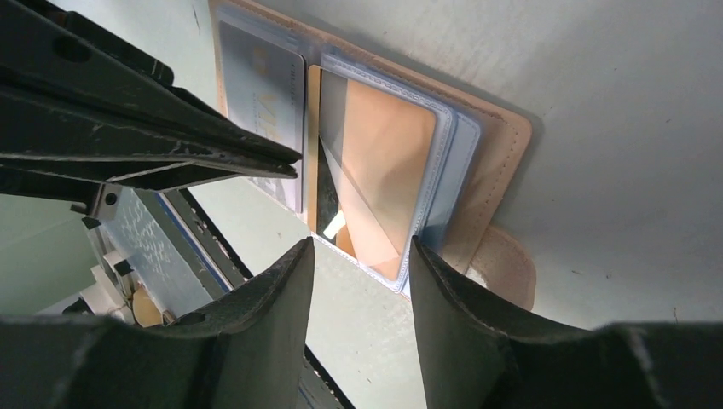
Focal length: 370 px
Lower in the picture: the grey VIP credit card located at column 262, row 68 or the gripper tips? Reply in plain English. In the picture, the gripper tips appear lower than the grey VIP credit card located at column 262, row 68.
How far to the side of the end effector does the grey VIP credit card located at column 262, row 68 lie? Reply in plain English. Estimate: 4.4 cm to the left.
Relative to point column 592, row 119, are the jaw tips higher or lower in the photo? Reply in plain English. In the photo, the jaw tips appear lower than point column 592, row 119.
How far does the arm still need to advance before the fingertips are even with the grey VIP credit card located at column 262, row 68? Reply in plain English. That'd be 7.0 cm.
